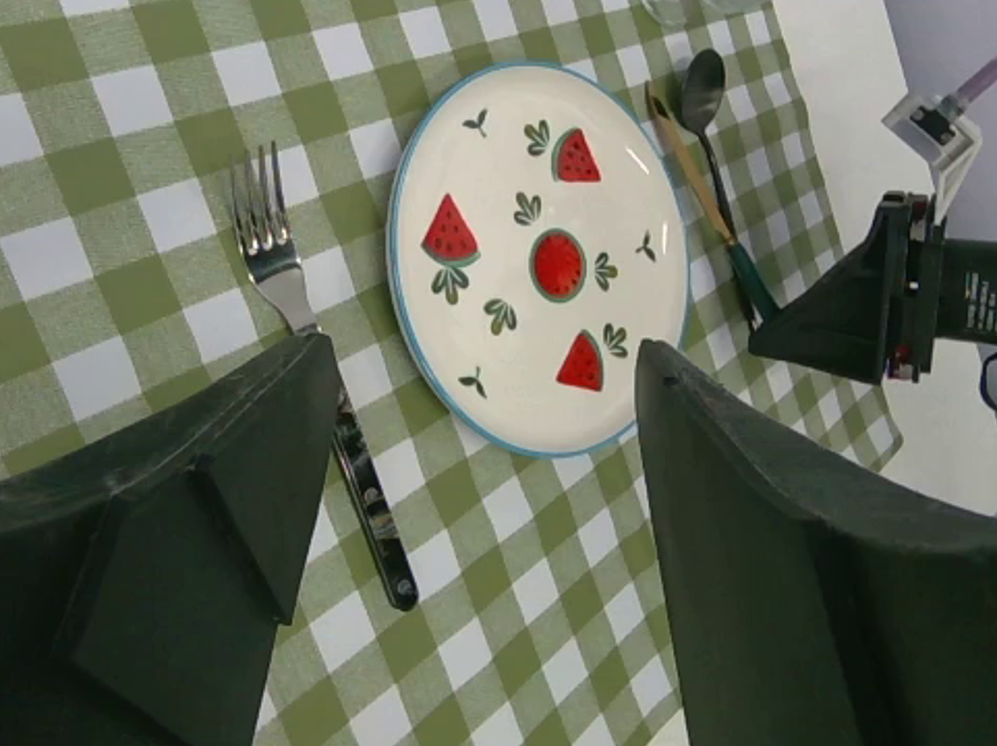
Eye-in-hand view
Operator: Which of the black handle at pixel (349, 444) and the plate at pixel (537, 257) is closer to the fingertips of the robot arm?
[A] the black handle [B] the plate
Robot: [A]
